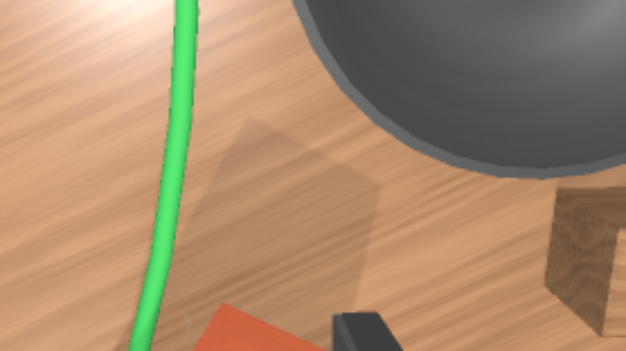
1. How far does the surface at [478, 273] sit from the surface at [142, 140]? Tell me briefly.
Straight line: 11.8 centimeters.
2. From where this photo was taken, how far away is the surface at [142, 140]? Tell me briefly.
21.7 centimeters from the camera.
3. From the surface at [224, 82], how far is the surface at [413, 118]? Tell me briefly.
That's roughly 5.5 centimeters.
